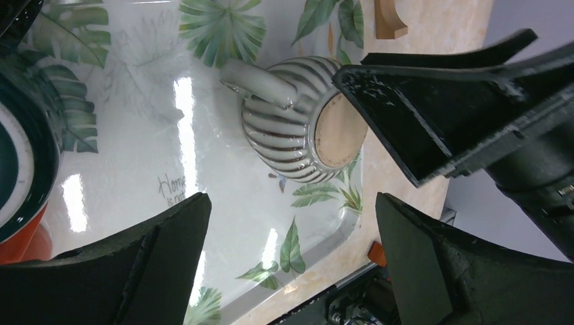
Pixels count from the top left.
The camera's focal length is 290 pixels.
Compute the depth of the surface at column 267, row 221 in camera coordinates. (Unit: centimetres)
Roughly 30.6 centimetres
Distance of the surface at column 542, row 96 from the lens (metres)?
Roughly 0.128 metres
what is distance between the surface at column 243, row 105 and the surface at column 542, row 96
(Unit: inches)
Roughly 7.3 inches
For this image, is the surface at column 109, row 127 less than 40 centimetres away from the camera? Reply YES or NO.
YES
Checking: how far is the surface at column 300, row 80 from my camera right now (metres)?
Roughly 0.199 metres
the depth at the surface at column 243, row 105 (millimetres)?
Roughly 237 millimetres
